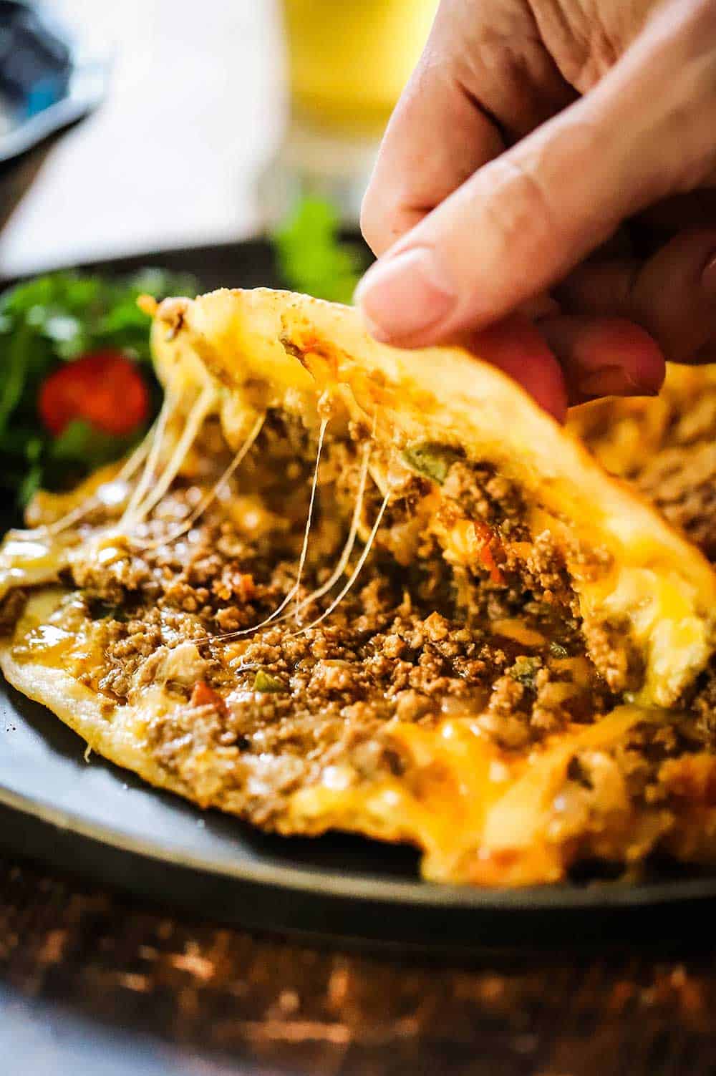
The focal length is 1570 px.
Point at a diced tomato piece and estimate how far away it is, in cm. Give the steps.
Position in the image: (96, 394)
Endpoints: (40, 398), (147, 391)
Span in the image = √((147 - 40)² + (398 - 391)²) = 107 px
Real span ≈ 2.4 cm
Distance = focal length × real span / span in the image = 1570 × 2.4 / 107 = 35.2 cm
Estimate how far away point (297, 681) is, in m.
0.247
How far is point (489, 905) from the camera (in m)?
0.209
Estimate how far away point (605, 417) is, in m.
0.319
